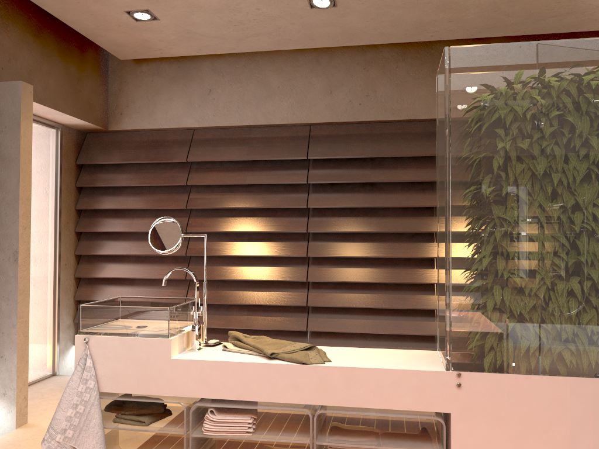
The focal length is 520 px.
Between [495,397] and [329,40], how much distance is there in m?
2.71

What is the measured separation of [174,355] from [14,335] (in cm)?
141

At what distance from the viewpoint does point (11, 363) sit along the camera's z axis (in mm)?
2966

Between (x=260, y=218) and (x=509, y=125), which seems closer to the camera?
(x=509, y=125)

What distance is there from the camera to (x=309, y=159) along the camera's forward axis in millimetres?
4119

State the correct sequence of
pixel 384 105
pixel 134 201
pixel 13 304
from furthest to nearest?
pixel 134 201
pixel 384 105
pixel 13 304

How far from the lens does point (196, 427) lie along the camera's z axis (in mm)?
2114

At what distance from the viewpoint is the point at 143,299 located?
2.48 meters

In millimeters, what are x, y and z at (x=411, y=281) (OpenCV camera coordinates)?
(829, 422, 3838)

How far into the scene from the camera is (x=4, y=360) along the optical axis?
2.98 metres

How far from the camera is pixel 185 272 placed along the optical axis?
13.7 ft

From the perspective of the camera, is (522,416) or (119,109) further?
(119,109)

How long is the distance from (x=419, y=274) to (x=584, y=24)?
1997mm

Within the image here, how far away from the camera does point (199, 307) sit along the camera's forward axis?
2252mm

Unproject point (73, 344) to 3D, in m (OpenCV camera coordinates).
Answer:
(-1.87, 1.00, 4.30)

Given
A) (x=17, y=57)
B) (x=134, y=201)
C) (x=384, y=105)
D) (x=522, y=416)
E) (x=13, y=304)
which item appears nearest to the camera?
(x=522, y=416)

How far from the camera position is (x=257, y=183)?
4.08 metres

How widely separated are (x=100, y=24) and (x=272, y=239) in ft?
6.35

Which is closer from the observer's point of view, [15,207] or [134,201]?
[15,207]

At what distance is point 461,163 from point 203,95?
9.31 feet

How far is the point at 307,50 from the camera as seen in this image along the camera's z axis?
4099mm

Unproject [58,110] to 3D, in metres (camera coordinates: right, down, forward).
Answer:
(-1.73, -0.82, 3.74)

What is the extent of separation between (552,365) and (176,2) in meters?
2.75
